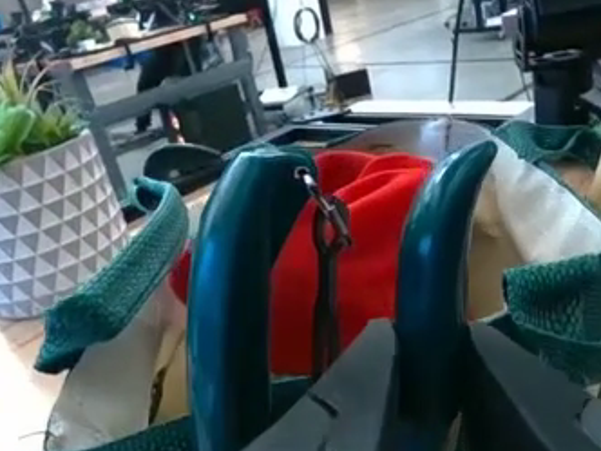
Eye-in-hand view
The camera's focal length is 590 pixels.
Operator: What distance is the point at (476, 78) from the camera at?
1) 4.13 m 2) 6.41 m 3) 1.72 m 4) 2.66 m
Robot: 1) 4.13 m
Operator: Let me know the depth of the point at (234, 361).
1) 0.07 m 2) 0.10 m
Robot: 2) 0.10 m
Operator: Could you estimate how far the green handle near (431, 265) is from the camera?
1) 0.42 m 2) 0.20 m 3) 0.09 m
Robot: 3) 0.09 m
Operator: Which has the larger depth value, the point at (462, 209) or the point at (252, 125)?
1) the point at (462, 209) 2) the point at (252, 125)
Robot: 2) the point at (252, 125)
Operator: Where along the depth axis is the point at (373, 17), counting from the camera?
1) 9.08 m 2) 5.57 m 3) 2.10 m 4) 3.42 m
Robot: 2) 5.57 m
